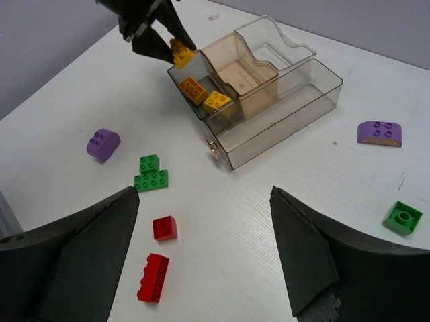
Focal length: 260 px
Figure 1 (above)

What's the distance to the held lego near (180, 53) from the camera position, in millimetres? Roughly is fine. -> 417 millimeters
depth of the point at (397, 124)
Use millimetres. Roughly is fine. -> 411 millimeters
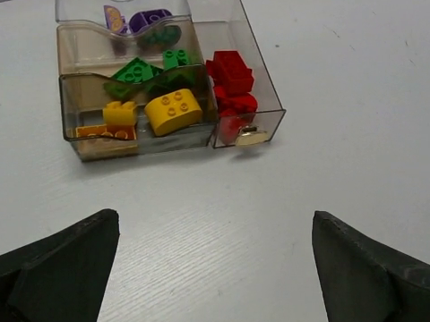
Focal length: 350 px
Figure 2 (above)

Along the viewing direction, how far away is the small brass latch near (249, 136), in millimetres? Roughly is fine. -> 410 millimeters
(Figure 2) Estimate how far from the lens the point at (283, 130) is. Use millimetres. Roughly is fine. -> 470 millimeters
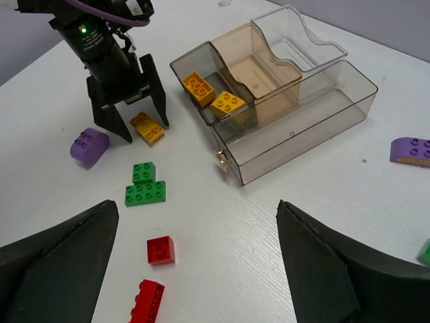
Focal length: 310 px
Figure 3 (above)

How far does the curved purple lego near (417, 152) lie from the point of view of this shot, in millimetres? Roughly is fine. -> 412 millimeters
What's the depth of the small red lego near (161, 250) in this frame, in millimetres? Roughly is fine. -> 409 millimeters
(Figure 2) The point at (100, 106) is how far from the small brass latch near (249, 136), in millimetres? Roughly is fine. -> 186 millimeters
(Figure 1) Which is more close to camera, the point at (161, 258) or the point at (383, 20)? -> The point at (161, 258)
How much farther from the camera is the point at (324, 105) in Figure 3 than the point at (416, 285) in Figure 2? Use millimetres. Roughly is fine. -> 433 millimeters
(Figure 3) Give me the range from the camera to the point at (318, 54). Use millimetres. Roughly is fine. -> 528 millimeters
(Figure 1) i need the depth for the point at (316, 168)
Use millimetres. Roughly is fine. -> 425 millimeters
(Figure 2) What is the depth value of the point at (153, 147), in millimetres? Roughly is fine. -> 416 millimeters
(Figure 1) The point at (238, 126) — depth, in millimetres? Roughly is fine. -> 498 millimeters
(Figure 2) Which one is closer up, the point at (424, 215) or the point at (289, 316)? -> The point at (289, 316)
